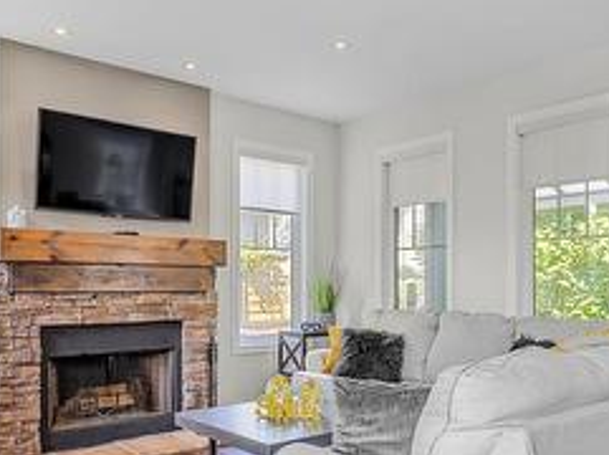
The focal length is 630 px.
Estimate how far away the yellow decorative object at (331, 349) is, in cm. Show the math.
Edges: (338, 324), (329, 374)
Real size ≈ 36.6 cm
Apparent size = sqrt((338 - 329)^2 + (374 - 324)^2) = 51 px
Depth = focal length * real size / apparent size = 630 * 36.6 / 51 = 452.1 cm
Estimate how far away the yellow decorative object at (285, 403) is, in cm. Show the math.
Edges: (255, 404), (323, 404)
Real size ≈ 35.5 cm
Apparent size = 323 - 255 = 68 px
Depth = focal length * real size / apparent size = 630 * 35.5 / 68 = 328.9 cm
